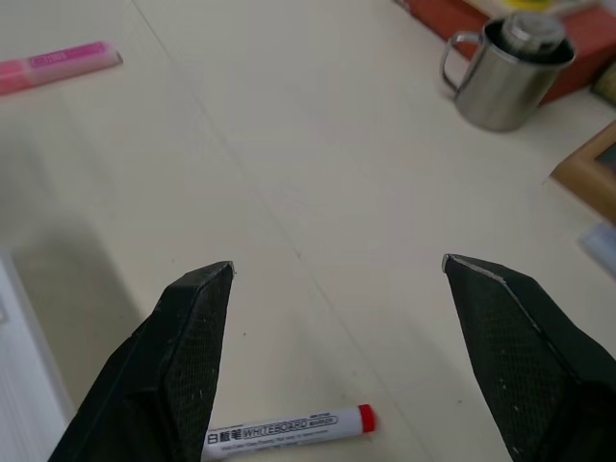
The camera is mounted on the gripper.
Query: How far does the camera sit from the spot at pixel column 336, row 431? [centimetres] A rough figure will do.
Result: about 20 centimetres
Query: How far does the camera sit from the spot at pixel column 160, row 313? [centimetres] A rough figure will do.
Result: about 7 centimetres
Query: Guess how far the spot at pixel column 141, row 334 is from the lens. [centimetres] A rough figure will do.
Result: about 7 centimetres
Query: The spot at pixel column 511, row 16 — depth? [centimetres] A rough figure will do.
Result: about 33 centimetres
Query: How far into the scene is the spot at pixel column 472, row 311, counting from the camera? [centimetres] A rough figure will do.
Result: about 9 centimetres
